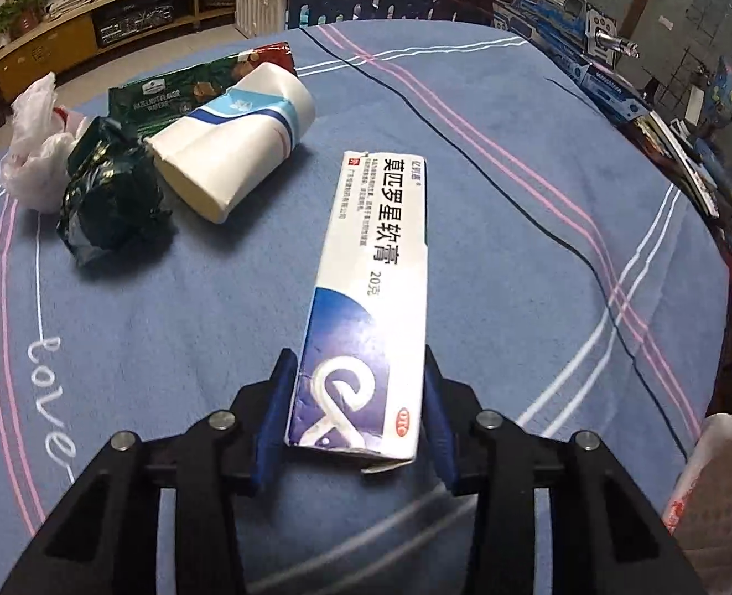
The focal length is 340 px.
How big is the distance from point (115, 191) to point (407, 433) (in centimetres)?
14.8

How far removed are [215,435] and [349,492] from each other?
0.066 m

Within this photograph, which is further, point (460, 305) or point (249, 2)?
point (249, 2)

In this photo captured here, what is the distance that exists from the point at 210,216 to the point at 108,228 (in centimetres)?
5.1

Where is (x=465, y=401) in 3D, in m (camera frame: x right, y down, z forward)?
(0.027, 0.029, 0.088)

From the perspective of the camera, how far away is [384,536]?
0.350ft

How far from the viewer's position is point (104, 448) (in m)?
0.060

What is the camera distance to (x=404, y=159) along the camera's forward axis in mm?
151

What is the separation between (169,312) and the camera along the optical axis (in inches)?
5.27

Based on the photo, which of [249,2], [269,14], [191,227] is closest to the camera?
[191,227]

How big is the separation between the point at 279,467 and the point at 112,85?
5.652ft

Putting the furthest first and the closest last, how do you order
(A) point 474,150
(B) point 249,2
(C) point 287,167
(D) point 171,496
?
(B) point 249,2 > (A) point 474,150 > (C) point 287,167 > (D) point 171,496

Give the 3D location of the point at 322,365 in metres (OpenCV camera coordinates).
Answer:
(-0.014, 0.022, 0.106)

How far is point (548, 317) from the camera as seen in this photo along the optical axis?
0.528 feet

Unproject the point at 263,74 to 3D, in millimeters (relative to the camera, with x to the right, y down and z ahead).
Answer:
(-57, -124, 155)

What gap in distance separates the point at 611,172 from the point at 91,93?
179.9 centimetres

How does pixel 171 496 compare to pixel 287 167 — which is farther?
pixel 287 167

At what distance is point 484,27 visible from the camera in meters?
0.368

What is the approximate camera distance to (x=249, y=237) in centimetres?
15.9

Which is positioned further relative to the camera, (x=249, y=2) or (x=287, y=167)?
(x=249, y=2)

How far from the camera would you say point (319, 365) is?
106 mm

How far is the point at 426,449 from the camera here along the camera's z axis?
0.123 m

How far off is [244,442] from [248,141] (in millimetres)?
131
